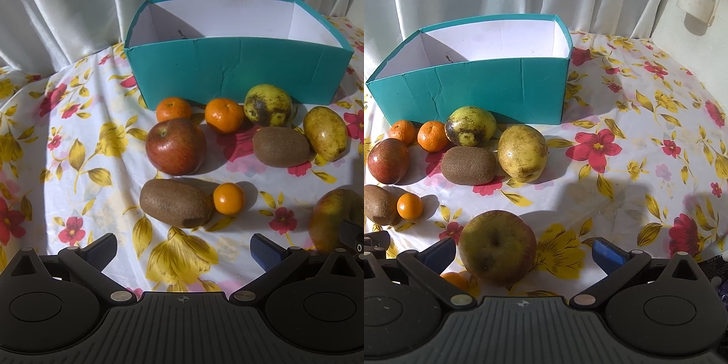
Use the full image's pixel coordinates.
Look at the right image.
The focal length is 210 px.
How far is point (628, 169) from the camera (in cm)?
25.3
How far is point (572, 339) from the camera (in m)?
0.038
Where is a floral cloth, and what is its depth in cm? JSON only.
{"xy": [618, 196], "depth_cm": 23.7}
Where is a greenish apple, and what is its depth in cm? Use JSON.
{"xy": [497, 249], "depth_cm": 16.3}
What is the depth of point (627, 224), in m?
0.221
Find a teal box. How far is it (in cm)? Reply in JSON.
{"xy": [492, 87], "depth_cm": 23.1}
